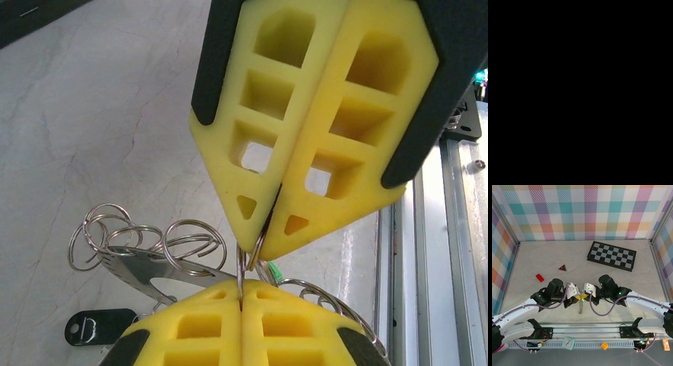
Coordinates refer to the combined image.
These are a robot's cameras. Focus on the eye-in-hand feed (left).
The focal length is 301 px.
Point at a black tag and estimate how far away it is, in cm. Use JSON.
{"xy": [98, 329], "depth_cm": 20.0}
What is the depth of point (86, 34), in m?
0.36
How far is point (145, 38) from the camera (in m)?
0.36
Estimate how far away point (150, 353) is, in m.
0.06
